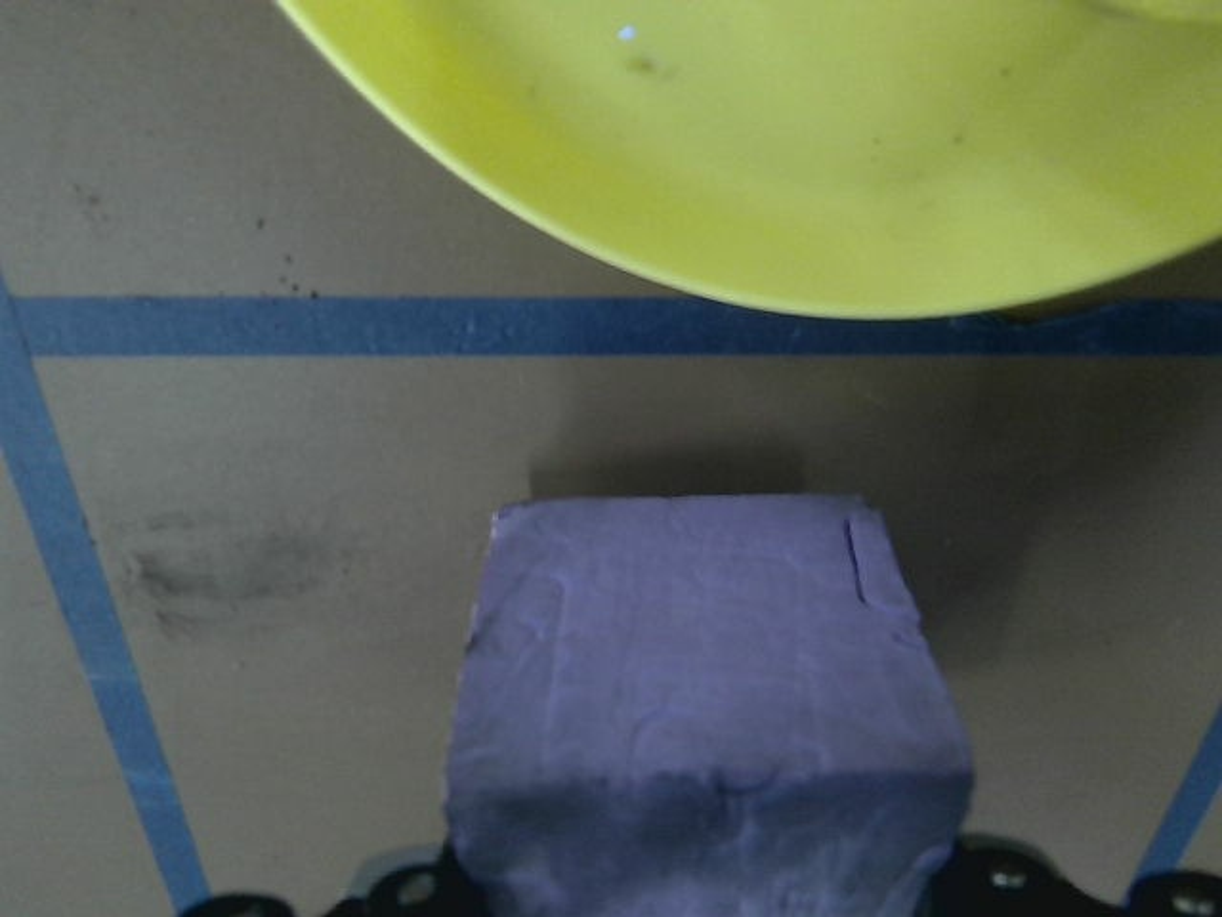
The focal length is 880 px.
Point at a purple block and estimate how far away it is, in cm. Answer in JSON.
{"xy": [707, 709], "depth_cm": 11.7}
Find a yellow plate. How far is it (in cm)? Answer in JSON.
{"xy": [800, 153], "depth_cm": 12.7}
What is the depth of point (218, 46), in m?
0.122
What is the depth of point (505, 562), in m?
0.140
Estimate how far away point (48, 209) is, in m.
0.132
